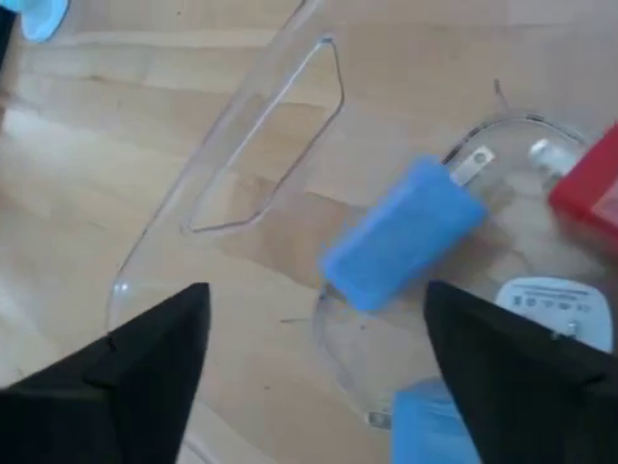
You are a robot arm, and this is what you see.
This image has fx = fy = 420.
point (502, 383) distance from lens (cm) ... 8
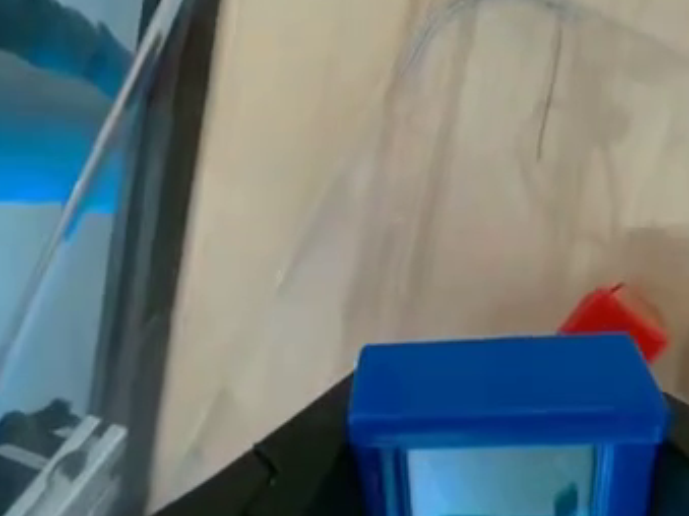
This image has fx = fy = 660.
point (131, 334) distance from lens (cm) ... 25
